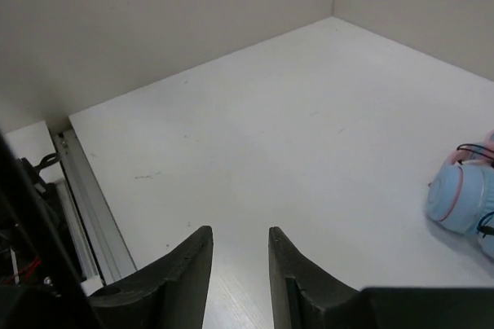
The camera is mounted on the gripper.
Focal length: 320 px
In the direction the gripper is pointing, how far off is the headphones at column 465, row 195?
About 136 mm
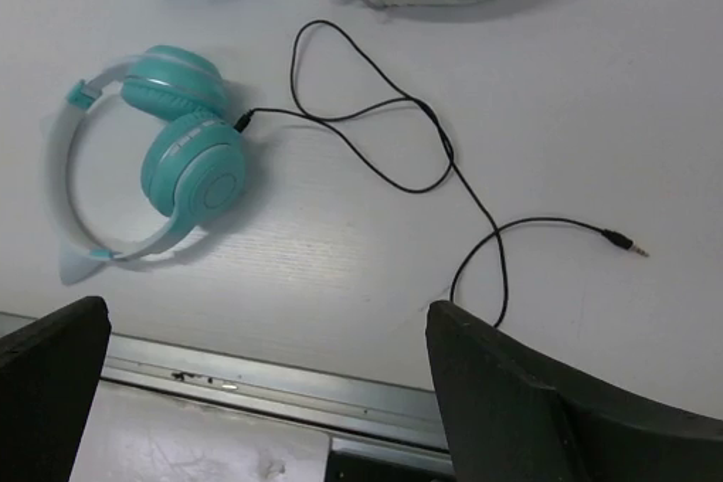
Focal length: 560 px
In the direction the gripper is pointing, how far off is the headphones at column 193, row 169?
About 225 mm
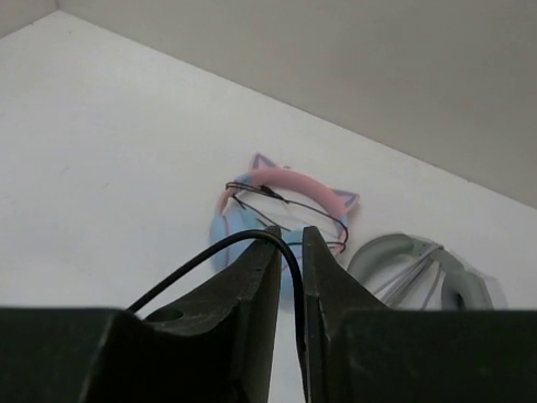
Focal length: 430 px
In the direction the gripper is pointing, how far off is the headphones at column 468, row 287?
About 146 mm
